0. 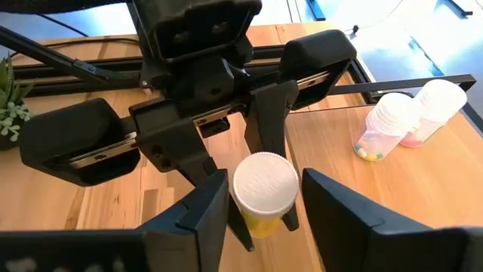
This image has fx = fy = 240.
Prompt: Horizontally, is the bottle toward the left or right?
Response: Right

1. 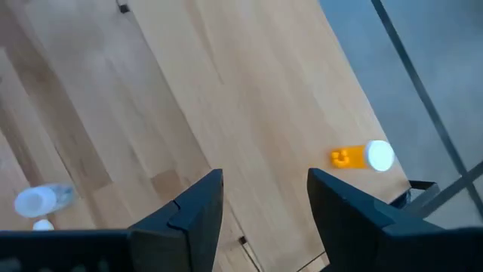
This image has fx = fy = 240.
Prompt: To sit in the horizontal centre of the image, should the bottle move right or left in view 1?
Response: Right

